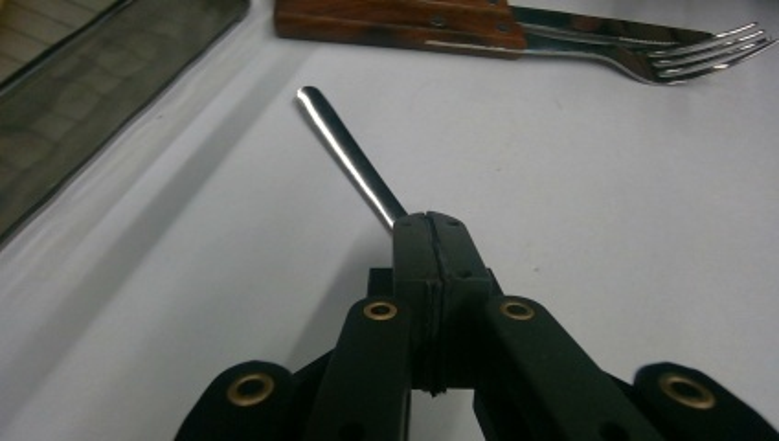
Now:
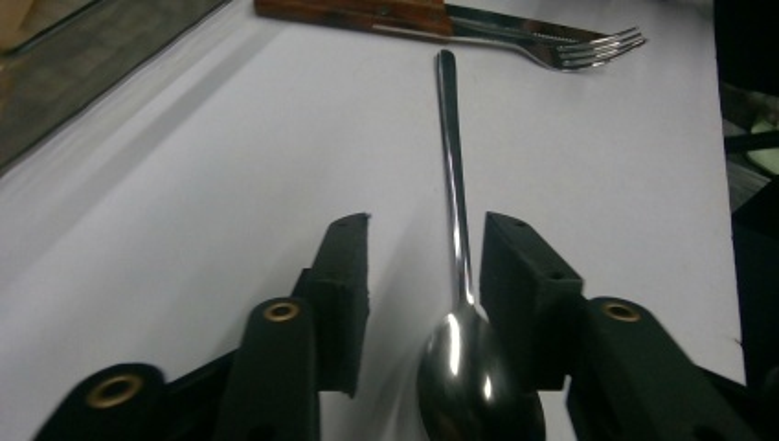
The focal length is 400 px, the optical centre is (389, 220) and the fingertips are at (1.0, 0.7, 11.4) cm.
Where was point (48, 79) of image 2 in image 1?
[7, 155]
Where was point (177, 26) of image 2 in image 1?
[177, 59]
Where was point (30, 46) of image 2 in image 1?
out of view
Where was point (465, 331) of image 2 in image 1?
out of view
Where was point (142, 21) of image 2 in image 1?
[131, 56]
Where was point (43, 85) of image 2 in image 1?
[0, 164]
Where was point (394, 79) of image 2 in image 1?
[460, 112]
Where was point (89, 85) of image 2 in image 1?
[63, 155]
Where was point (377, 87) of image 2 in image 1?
[441, 124]
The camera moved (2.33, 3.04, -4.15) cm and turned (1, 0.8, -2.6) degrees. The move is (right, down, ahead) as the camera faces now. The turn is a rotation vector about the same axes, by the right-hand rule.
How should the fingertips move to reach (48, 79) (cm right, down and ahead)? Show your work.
Same point in image 1: (7, 155)
Lens distortion: small
Without the rotation = (7, 155) rotated by (-1, -0.8, 2.6) degrees = (1, 144)
Parallax in y = 144 - 79 = 65 px
Pixels from centre = 144 - 220 = -76 px
Depth = (focal length × move down - pixels from centre × move ahead) / parallax = (400 × 3.04 - (-76) × (-4.15)) / 65 = (1216 - 315.4) / 65 = 900.6 / 65 = 13.9 cm
Right of the camera ≈ -12.0 cm
Down from the camera ≈ -5.0 cm
Offset = (right, down, depth) - fingertips = (-12.0, -5.0, 13.9) - (1.0, 0.7, 11.4) = (-13.0, -5.7, 2.5) cm
Would the fingertips close on that exact spot? no
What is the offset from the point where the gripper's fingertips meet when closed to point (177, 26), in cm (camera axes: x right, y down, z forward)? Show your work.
Same point in image 1: (177, 59)
Lens distortion: small
Without the rotation = (177, 59) rotated by (-1, -0.8, 2.6) degrees = (179, 56)
Parallax in y = 56 - 26 = 30 px
Pixels from centre = 56 - 220 = -164 px
Depth = (focal length × move down - pixels from centre × move ahead) / parallax = (400 × 3.04 - (-164) × (-4.15)) / 30 = (1216 - 680.6) / 30 = 535.4 / 30 = 17.8 cm
Right of the camera ≈ -9.6 cm
Down from the camera ≈ -8.7 cm
Offset = (right, down, depth) - fingertips = (-9.6, -8.7, 17.8) - (1.0, 0.7, 11.4) = (-10.6, -9.4, 6.4) cm
Would the fingertips close on that exact spot? no
